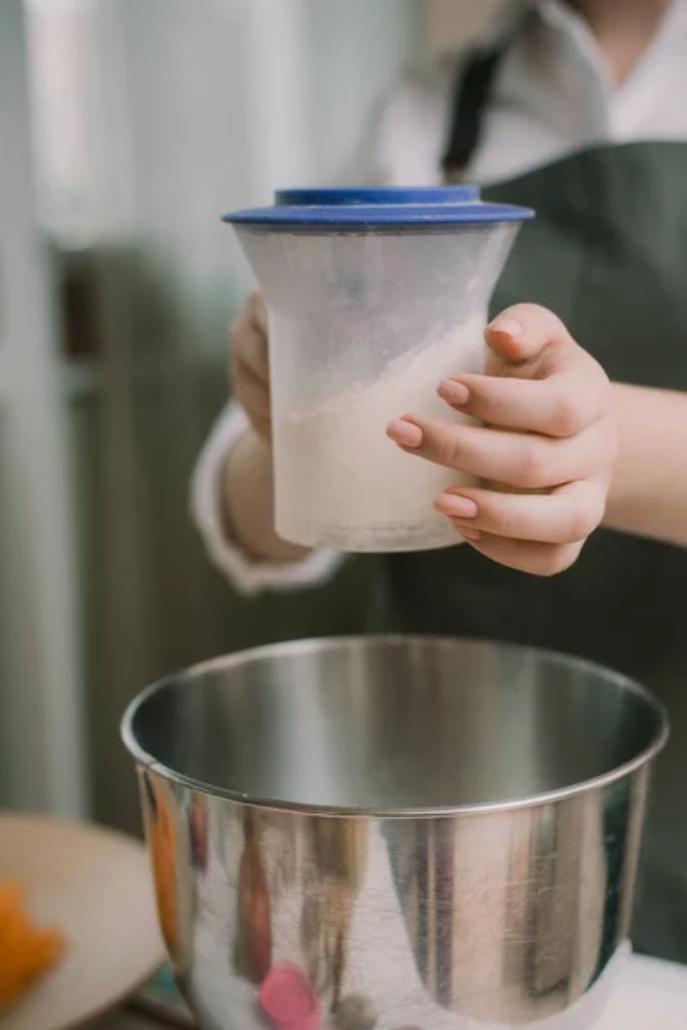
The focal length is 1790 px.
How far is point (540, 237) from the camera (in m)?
0.96
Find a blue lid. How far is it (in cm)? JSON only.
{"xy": [378, 210], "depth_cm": 63.9}
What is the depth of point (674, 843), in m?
0.91
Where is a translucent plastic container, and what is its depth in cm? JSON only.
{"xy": [368, 349], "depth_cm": 67.9}
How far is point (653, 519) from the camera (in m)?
0.75
